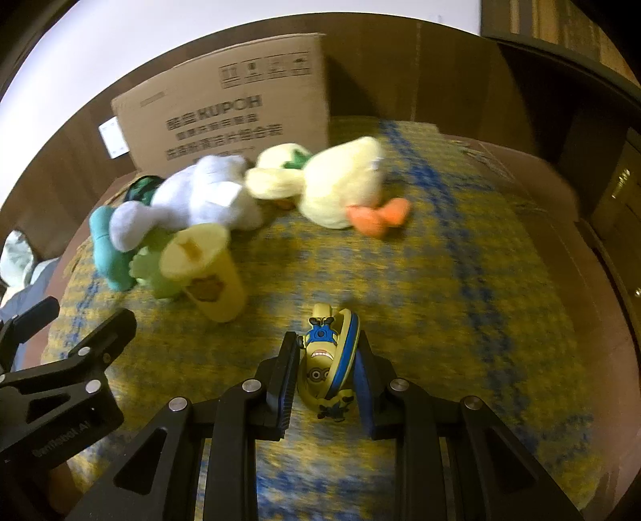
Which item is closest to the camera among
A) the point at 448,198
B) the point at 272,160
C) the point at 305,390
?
the point at 305,390

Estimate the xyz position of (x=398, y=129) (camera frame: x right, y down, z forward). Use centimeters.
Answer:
(11.5, -22.7, 32.5)

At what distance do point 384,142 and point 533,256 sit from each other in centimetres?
23.8

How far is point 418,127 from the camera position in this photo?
0.331 metres

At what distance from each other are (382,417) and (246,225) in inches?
6.71

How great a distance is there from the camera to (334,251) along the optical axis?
0.182 meters

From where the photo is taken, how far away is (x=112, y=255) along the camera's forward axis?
140 millimetres

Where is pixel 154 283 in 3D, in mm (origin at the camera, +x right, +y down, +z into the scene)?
(-123, 6, 149)

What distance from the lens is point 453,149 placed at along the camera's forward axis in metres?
0.292

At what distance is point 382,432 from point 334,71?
416mm

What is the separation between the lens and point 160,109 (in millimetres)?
167

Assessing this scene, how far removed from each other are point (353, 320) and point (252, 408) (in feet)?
0.191

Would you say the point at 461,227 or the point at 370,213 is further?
the point at 461,227

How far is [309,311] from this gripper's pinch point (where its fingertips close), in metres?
0.030

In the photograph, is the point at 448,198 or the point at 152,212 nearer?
the point at 152,212

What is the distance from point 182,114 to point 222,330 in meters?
0.214

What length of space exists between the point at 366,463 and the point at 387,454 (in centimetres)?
1.2

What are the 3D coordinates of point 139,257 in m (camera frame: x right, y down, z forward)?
(-0.135, -0.013, 0.143)

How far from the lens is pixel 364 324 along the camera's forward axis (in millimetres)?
146

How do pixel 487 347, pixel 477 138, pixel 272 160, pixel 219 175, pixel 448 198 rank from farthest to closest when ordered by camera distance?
pixel 477 138
pixel 448 198
pixel 272 160
pixel 219 175
pixel 487 347

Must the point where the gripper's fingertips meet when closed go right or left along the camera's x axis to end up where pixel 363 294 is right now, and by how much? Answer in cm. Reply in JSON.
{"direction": "right", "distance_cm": 2.5}

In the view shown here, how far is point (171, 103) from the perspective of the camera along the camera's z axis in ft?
0.544

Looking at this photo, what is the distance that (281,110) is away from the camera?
196 millimetres

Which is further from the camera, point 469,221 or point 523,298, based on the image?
point 469,221

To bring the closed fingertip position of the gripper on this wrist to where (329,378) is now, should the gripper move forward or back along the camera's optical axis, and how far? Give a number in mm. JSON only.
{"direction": "back", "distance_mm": 35}

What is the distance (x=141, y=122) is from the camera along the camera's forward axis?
172mm

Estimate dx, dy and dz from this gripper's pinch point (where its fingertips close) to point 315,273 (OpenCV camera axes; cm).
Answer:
(-0.7, -3.8, 4.2)
